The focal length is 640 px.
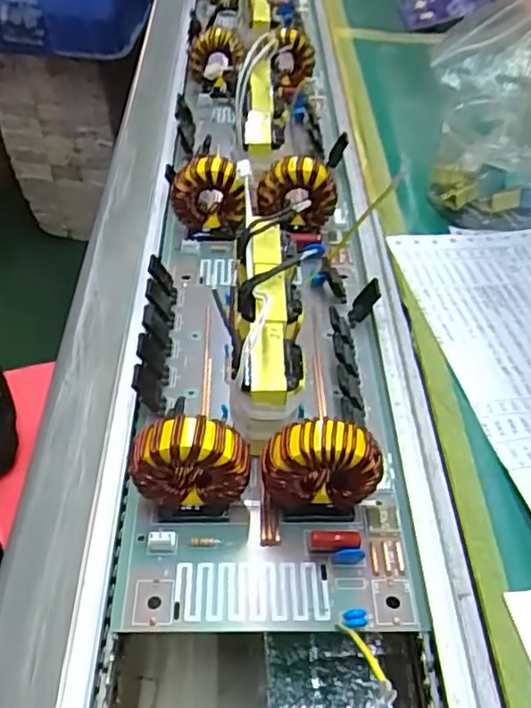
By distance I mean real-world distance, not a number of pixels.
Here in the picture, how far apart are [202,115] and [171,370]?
314 mm

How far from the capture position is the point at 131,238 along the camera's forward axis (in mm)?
441

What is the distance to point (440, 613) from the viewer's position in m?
0.258

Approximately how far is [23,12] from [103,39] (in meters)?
0.161

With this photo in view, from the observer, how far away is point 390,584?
272mm

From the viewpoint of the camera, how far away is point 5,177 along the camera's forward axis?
68.31 inches

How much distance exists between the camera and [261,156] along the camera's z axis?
0.451 m

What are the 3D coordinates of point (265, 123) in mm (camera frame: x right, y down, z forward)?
(-1, -159, 469)

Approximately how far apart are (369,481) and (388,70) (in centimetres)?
52.6

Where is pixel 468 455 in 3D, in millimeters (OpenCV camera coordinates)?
(95, 48, 302)

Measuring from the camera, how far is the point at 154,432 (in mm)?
274

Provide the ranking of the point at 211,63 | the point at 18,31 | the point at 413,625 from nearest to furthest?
the point at 413,625
the point at 211,63
the point at 18,31

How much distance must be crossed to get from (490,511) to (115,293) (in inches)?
9.65

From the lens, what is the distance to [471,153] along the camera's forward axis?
464mm

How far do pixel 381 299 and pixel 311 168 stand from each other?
105 millimetres

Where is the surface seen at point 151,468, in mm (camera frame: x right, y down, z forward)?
(-50, 50, 273)

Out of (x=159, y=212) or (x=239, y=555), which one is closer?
(x=239, y=555)

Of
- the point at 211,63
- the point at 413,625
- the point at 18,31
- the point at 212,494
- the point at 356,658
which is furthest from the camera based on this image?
the point at 18,31

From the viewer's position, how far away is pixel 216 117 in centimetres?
58.6

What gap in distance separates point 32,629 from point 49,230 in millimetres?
1671

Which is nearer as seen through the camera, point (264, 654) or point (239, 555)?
point (239, 555)

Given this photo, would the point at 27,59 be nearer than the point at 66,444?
No

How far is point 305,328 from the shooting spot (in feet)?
1.293
